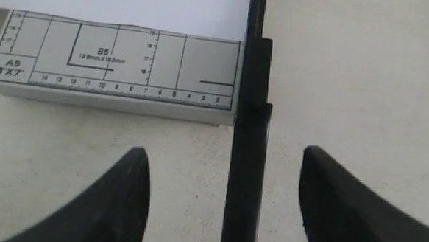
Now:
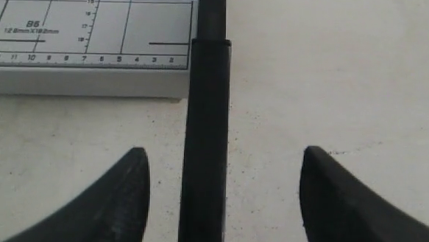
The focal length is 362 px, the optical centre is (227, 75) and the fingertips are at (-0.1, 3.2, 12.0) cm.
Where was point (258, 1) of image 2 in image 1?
[298, 32]
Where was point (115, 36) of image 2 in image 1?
[172, 71]
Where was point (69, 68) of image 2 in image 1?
[133, 98]
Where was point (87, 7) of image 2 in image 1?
[149, 39]
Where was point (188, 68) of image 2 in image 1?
[231, 109]
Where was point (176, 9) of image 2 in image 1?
[225, 48]
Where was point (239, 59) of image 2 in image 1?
[274, 93]
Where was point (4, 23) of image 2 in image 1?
[78, 48]
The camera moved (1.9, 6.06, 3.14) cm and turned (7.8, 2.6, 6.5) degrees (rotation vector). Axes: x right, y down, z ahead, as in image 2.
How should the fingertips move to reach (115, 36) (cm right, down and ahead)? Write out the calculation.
Same point in image 1: (172, 71)
Lens distortion: small
Without the rotation = (172, 71) rotated by (-7.8, -2.6, -6.5) degrees = (157, 128)
Parallax in y = 128 − 36 = 92 px
Pixels from centre = 128 − 75 = 53 px
Depth = (focal length × move down − pixels from centre × move ahead) / parallax = (362 × 6.06 − 53 × 3.14) / 92 = (2193.72 − 166.42) / 92 = 2027.3 / 92 = 22.0 cm
Right of the camera = (x − centre x) × depth / focal length = (115 − 227) × 22.0 / 362 = -6.8 cm
Down from the camera = (y − centre y) × depth / focal length = (36 − 75) × 22.0 / 362 = -2.4 cm
Offset = (right, down, depth) − fingertips = (-6.8, -2.4, 22.0) − (-0.1, 3.2, 12.0) = (-6.7, -5.6, 10.0) cm
If I closed now, would that point be between the fingertips? no
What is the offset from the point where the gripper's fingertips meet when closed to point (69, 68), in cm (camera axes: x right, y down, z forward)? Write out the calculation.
Same point in image 1: (133, 98)
Lens distortion: small
Without the rotation = (133, 98) rotated by (-7.8, -2.6, -6.5) degrees = (119, 161)
Parallax in y = 161 − 68 = 93 px
Pixels from centre = 161 − 75 = 86 px
Depth = (focal length × move down − pixels from centre × move ahead) / parallax = (362 × 6.06 − 86 × 3.14) / 93 = (2193.72 − 270.04) / 93 = 1923.68 / 93 = 20.7 cm
Right of the camera = (x − centre x) × depth / focal length = (69 − 227) × 20.7 / 362 = -9.0 cm
Down from the camera = (y − centre y) × depth / focal length = (68 − 75) × 20.7 / 362 = -0.4 cm
Offset = (right, down, depth) − fingertips = (-9.0, -0.4, 20.7) − (-0.1, 3.2, 12.0) = (-8.9, -3.6, 8.7) cm
If I closed now, would that point be between the fingertips? no
